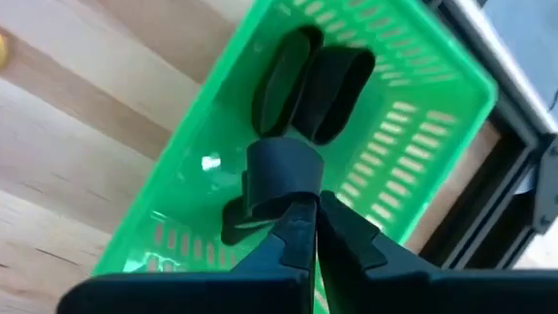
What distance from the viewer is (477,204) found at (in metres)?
0.218

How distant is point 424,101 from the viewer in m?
0.163

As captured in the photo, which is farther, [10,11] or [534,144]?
[534,144]

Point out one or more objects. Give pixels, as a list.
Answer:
- short thick dark rubber band [283,171]

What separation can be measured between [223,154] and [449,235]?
17.3 cm

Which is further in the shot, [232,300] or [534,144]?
[534,144]

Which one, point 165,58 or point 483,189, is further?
point 483,189

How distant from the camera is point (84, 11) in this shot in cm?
13.2

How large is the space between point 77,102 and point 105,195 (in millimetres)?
45

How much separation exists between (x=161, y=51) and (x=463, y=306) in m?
0.149

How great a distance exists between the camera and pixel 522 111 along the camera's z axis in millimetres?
204

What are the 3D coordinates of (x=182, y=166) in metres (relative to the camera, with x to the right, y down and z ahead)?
(-0.048, 0.005, 0.158)

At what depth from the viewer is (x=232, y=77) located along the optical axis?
0.505ft

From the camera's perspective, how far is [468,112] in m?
0.144

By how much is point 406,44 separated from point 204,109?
0.305ft

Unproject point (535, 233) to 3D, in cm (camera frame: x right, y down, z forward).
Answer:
(20.1, 6.0, 23.9)

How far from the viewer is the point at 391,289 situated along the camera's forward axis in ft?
0.154

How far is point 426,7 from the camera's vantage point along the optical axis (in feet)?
0.483
